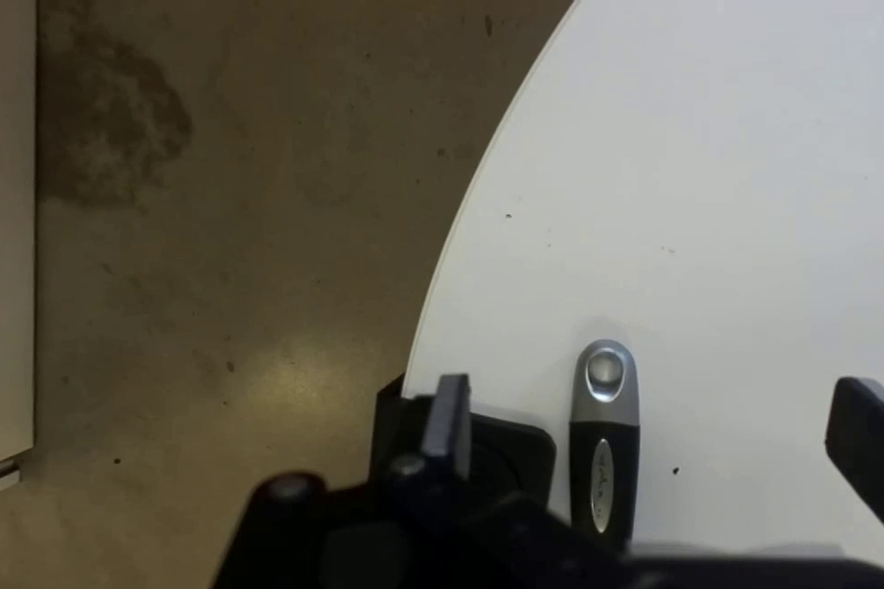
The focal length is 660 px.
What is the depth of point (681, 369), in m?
0.277
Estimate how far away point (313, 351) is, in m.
1.131
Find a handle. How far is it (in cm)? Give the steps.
Pixel: (604, 441)
Opposite edges: (570, 486), (636, 486)
Size in pixels = 636 - 570 = 66 px
Actual size ≈ 2.7 cm
Distance from the camera = focal length × actual size / size in pixels = 660 × 2.7 / 66 = 27.0 cm
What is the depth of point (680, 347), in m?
0.276
